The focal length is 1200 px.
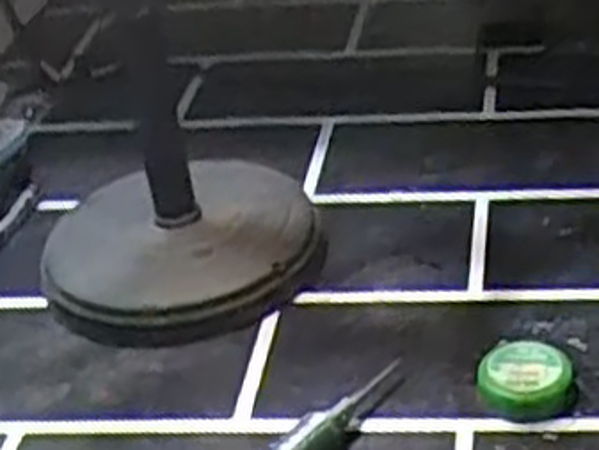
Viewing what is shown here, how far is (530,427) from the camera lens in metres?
0.38

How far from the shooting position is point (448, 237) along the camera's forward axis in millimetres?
476

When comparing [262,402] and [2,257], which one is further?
[2,257]

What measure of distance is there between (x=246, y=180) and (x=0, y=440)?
5.65 inches

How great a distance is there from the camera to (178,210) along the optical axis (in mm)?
469

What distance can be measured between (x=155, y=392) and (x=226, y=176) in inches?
4.22

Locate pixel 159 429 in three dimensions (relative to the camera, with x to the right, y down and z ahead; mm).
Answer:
(-46, 68, 404)

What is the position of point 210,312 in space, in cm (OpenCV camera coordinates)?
(-3.2, 3.1, 43.8)

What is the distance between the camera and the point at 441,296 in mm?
444

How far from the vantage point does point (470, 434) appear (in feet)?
1.25

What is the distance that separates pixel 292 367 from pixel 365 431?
0.161 ft

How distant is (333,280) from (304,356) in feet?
0.12

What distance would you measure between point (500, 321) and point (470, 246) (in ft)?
0.17

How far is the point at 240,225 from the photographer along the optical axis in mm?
470

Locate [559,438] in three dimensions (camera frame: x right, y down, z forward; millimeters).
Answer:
(82, 68, 375)

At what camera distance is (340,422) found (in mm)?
377

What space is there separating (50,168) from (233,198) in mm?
138

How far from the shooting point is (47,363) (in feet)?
1.46

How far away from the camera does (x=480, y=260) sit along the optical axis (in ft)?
1.50
